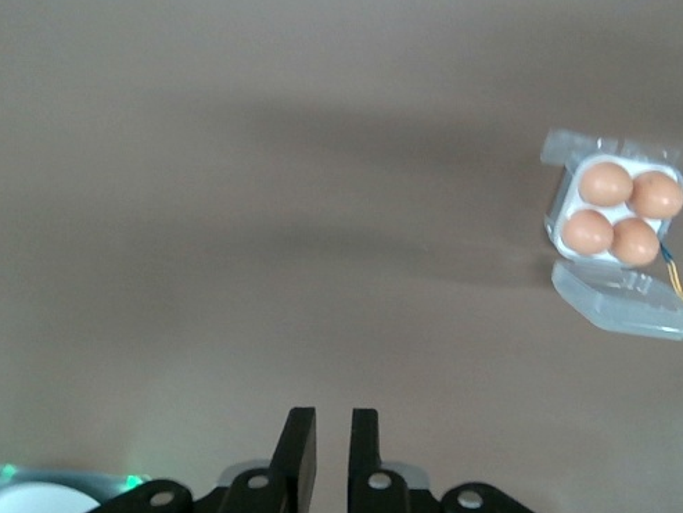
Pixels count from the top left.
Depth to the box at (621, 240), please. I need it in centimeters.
46.7
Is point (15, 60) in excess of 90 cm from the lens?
No
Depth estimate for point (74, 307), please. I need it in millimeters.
535
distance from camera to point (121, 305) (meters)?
0.536
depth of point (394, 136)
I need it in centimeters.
46.6
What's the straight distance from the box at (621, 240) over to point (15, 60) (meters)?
0.530
